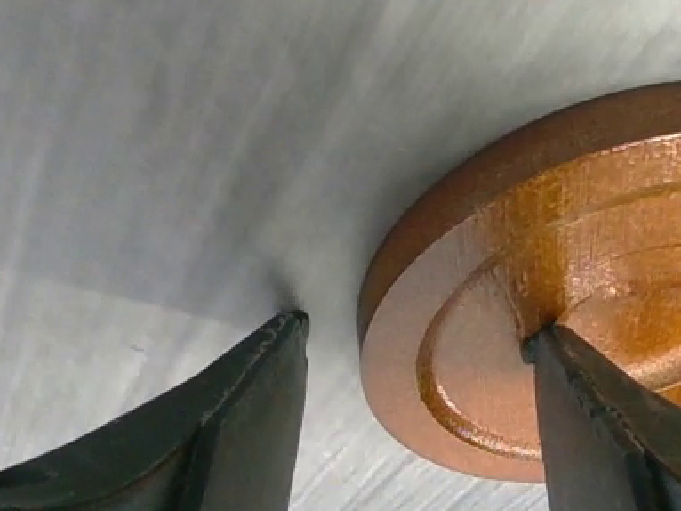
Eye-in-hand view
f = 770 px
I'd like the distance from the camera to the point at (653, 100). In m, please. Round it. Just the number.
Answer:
0.11
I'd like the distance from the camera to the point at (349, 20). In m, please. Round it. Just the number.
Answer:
0.10
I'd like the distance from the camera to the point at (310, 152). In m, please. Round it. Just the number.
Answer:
0.12
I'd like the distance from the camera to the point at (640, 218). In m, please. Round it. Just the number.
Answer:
0.12
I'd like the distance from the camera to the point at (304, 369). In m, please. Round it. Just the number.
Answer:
0.14
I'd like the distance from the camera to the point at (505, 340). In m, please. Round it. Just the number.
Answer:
0.14
